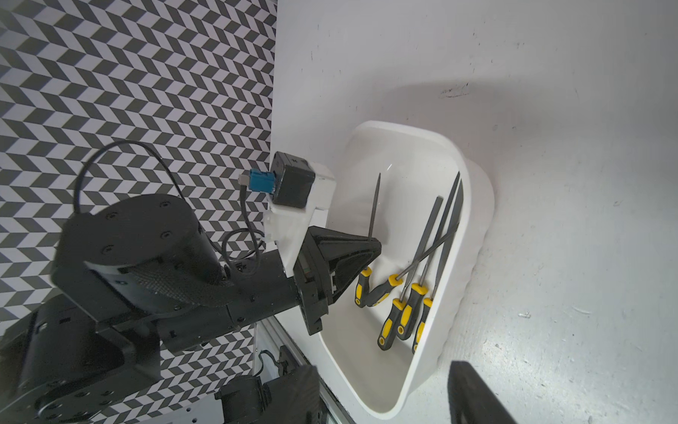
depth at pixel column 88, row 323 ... 7.4 in
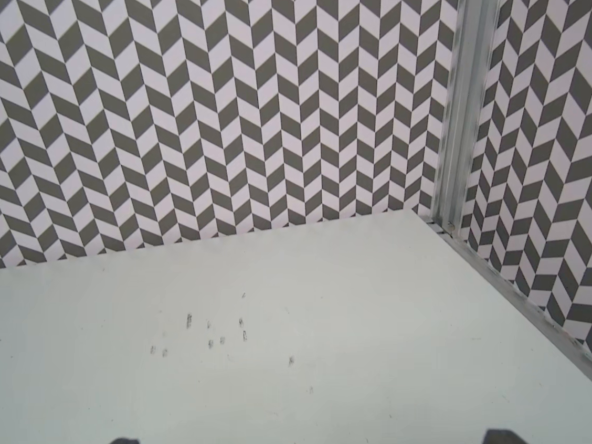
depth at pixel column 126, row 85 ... 15.9 in
